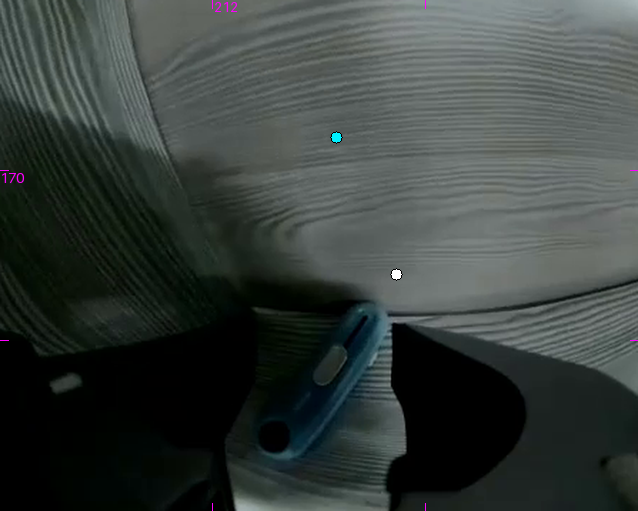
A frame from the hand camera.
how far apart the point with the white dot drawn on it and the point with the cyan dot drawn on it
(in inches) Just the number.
3.2
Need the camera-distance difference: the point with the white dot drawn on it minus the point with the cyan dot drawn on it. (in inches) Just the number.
1.8
